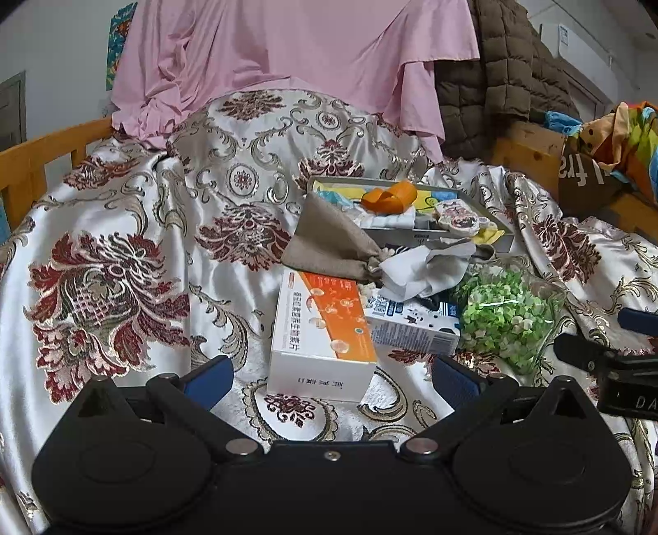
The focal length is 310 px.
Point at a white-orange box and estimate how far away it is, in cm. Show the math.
Pixel: (320, 333)
Edge pixels: (273, 330), (373, 344)
Size in the image = sqrt((373 - 273)**2 + (344 - 330)**2) = 101 px
Physical size ~ 7.7 cm
Depth = focal length * physical size / size in the image = 310 * 7.7 / 101 = 23.6 cm
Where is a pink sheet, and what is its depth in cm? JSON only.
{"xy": [288, 53], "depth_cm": 83.6}
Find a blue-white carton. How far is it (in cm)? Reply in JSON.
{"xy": [415, 325], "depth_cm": 29.9}
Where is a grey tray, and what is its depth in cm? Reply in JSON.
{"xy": [502, 238], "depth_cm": 45.9}
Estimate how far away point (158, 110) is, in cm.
70.2
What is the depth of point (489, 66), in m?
0.645
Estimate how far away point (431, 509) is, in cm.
4.1
